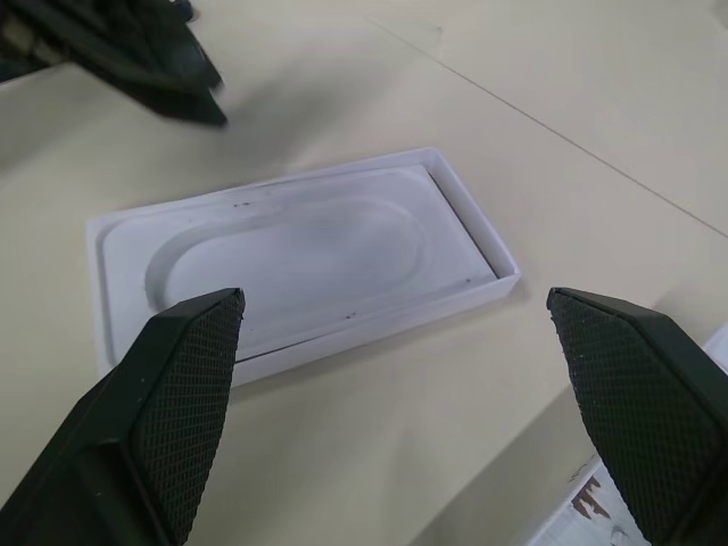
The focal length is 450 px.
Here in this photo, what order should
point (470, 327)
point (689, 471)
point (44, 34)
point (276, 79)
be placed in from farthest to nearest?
point (276, 79) → point (470, 327) → point (44, 34) → point (689, 471)

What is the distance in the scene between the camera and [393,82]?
1.007 ft

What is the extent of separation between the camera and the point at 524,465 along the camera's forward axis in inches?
6.59

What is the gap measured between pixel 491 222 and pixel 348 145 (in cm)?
9.5

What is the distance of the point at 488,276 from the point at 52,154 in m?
0.247

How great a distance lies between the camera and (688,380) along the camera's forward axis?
6.2cm

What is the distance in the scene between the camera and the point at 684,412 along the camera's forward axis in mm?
61

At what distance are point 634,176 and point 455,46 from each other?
164 mm

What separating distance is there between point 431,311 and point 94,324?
144 millimetres

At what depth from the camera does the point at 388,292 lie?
0.674 feet

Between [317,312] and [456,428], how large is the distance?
0.075m

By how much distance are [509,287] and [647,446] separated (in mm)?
143

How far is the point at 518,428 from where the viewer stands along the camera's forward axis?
17.5 cm

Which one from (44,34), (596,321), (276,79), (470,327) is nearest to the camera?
(596,321)

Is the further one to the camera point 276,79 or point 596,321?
point 276,79

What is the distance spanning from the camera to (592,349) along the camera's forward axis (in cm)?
8.4

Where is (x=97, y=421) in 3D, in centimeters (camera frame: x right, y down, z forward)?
(-3.3, 1.9, 5.7)

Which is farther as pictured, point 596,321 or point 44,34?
point 44,34

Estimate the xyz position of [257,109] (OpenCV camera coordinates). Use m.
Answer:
(-0.063, -0.103, 0.282)

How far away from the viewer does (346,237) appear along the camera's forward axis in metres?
0.225

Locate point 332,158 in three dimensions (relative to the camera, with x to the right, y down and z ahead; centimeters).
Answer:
(-1.5, -6.6, 25.8)

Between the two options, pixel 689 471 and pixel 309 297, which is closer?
pixel 689 471

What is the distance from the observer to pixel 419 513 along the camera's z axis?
15.8 cm
